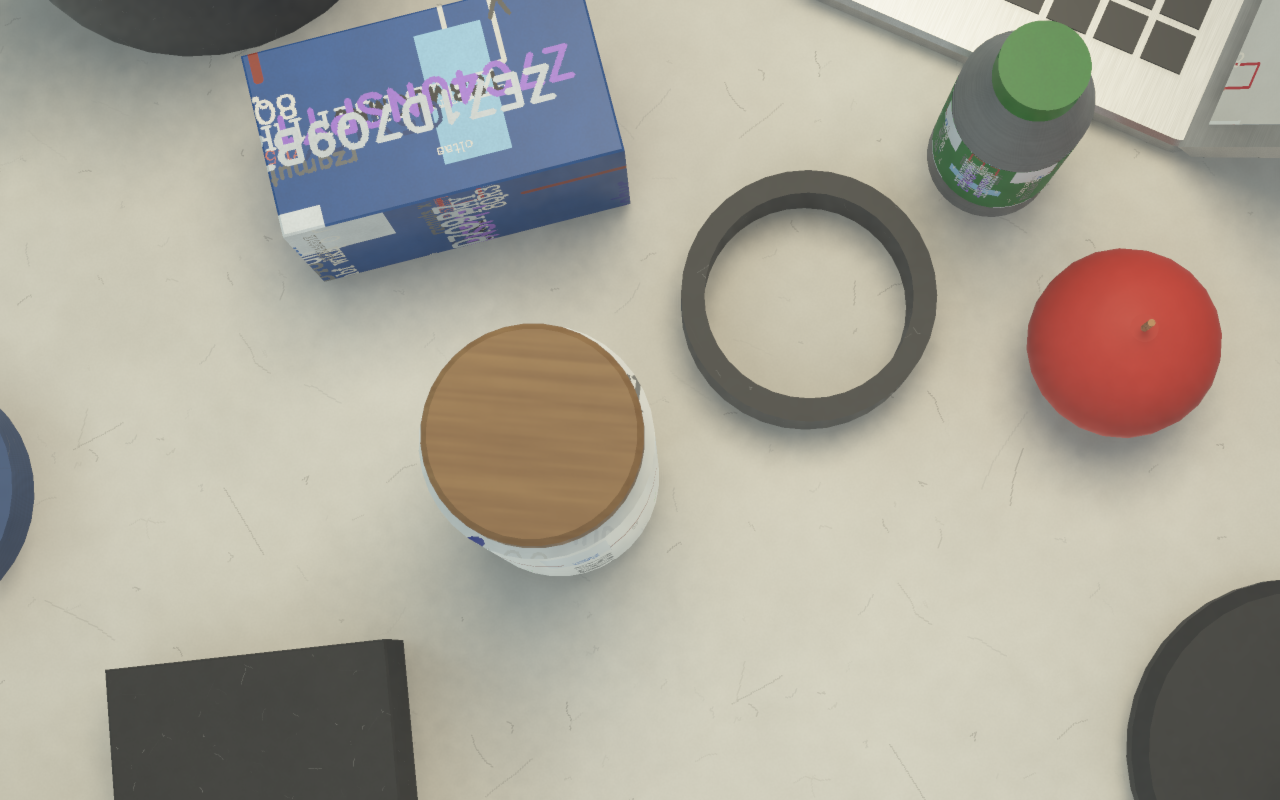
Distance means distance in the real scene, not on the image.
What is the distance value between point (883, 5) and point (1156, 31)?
0.336 ft

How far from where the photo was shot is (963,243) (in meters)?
0.715

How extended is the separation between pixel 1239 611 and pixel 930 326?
14.9 cm

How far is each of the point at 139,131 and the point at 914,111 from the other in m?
0.297

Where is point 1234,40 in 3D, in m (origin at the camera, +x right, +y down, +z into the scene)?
(0.222, -0.134, 0.708)

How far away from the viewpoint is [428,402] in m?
0.568

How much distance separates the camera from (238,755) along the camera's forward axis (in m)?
0.652

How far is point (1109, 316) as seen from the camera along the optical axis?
0.649m

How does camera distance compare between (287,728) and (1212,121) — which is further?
(1212,121)

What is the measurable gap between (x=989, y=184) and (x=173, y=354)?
309mm

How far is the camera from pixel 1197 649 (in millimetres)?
675

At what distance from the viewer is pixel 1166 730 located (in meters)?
0.672

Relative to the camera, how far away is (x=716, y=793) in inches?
27.15

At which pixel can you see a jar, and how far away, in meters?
(541, 449), 0.564 meters

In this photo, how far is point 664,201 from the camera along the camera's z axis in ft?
2.363

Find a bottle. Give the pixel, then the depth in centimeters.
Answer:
(1012, 118), 62.4 centimeters

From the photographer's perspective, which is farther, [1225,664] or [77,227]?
[77,227]

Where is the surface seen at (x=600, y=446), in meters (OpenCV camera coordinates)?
(-0.012, 0.014, 0.564)
